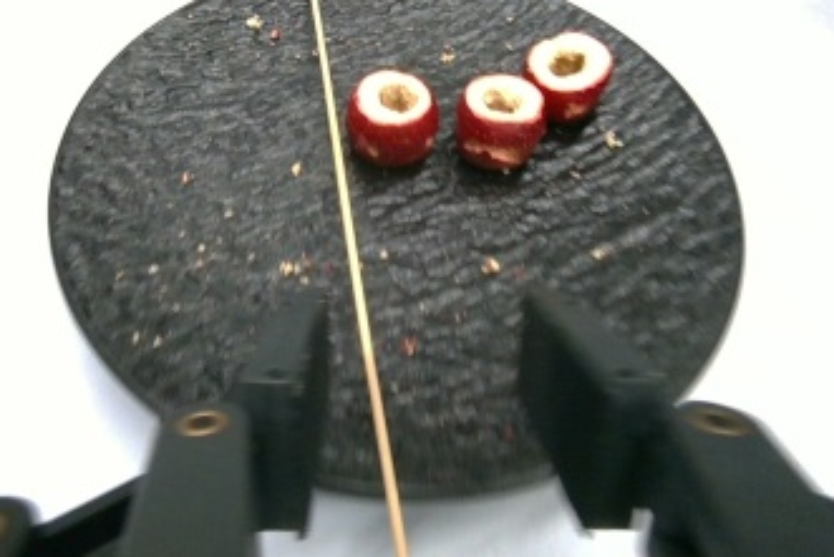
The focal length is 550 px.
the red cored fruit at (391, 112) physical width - 2.9 cm
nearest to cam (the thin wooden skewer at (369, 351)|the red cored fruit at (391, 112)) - The thin wooden skewer
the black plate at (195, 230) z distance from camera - 16.3 cm
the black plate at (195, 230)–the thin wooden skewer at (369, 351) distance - 6.4 cm
